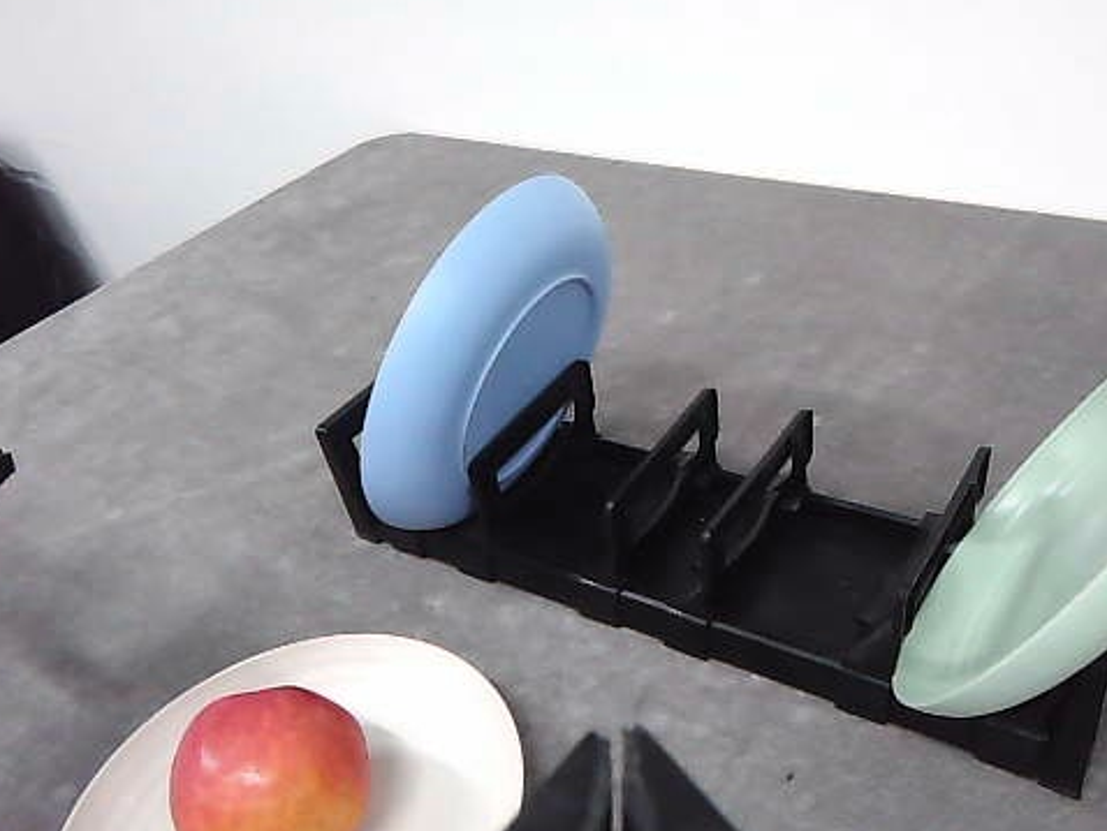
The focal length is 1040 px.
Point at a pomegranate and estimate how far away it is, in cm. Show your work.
Pixel: (272, 774)
Opposite edges: (179, 750), (359, 818)
Size in pixels = √((359 - 179)² + (818 - 750)²) = 192 px
Real size ≈ 7.7 cm
Distance = focal length × real size / size in pixels = 1040 × 7.7 / 192 = 41.7 cm
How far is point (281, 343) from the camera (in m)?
0.804
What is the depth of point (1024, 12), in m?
0.710
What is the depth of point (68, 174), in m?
1.571
